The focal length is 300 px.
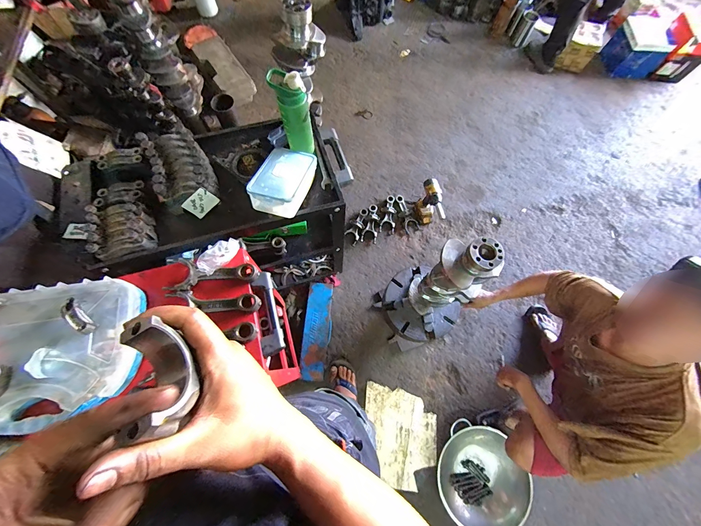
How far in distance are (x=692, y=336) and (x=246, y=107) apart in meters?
2.07

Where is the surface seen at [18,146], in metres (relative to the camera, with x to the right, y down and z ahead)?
(-1.204, -0.423, 1.077)

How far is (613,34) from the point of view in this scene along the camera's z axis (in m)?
1.94

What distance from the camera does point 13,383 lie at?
0.55 metres

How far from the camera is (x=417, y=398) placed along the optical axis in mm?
1282

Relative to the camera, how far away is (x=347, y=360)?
50.95 inches

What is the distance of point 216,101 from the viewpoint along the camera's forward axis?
1.54 m

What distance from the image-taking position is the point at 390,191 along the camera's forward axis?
1587mm

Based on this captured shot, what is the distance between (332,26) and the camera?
195.7cm

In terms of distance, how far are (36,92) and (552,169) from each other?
104.59 inches

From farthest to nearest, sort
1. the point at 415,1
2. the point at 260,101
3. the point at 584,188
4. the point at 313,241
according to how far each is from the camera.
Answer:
the point at 415,1
the point at 260,101
the point at 584,188
the point at 313,241

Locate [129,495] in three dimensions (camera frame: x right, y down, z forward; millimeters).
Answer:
(-138, 145, 185)

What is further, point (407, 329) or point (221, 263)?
point (407, 329)

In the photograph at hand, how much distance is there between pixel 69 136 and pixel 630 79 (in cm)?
309.5

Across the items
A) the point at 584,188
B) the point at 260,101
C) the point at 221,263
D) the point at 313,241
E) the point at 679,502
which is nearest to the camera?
the point at 221,263

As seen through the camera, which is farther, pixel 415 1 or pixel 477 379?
pixel 415 1

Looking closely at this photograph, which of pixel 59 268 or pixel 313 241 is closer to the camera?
pixel 59 268

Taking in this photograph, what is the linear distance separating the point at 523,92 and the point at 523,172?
0.55m

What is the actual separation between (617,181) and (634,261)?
0.47 meters

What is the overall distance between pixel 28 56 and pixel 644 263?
3172 millimetres

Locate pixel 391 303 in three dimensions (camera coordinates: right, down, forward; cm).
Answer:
(16.2, 16.2, 118.6)

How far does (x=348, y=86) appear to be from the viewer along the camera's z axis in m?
1.82

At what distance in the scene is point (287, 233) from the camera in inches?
42.67
